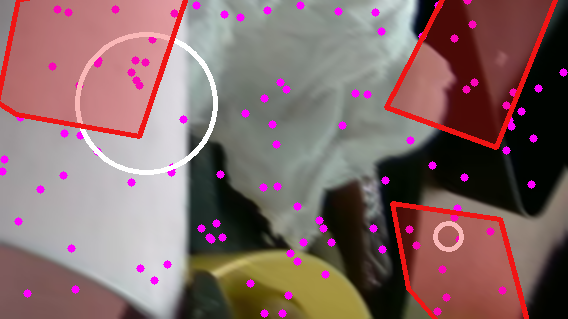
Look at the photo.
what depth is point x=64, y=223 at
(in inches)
2.7 in.

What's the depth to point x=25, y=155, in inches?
2.8 in.

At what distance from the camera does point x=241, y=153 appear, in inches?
6.9 in.

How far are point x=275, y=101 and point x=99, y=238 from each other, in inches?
4.4 in.

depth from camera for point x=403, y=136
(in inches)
7.5 in.

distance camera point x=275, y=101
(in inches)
7.1 in.

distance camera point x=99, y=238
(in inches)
2.9 in.

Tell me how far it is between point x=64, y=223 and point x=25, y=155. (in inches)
0.4 in.

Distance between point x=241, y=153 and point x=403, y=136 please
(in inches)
2.1 in.

